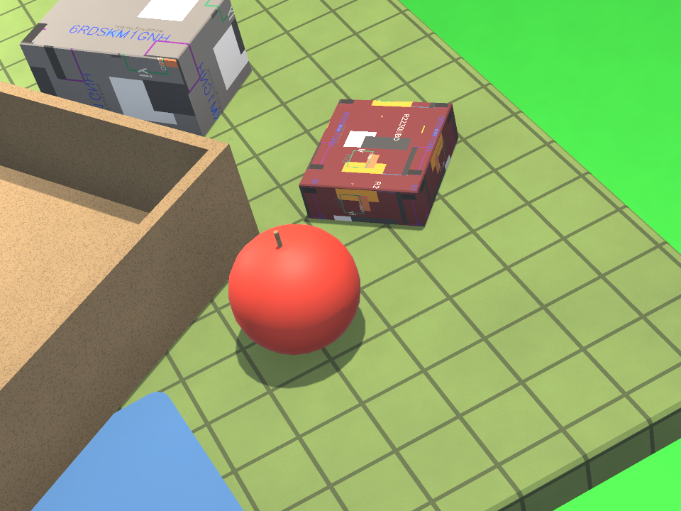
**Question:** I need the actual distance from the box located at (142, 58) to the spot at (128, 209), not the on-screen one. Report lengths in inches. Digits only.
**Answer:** 3.8

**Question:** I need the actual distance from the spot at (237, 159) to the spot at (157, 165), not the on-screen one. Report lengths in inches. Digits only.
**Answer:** 3.3

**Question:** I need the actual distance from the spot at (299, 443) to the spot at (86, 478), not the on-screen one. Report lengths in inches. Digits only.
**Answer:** 4.4

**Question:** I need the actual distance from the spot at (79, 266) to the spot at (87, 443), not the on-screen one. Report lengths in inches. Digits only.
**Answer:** 5.4

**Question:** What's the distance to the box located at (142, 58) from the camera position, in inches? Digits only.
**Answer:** 33.3

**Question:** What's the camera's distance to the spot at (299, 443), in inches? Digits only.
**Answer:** 26.8

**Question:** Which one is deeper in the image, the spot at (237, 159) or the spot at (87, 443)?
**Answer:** spot at (237, 159)

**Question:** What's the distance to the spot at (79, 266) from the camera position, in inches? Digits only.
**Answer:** 31.7

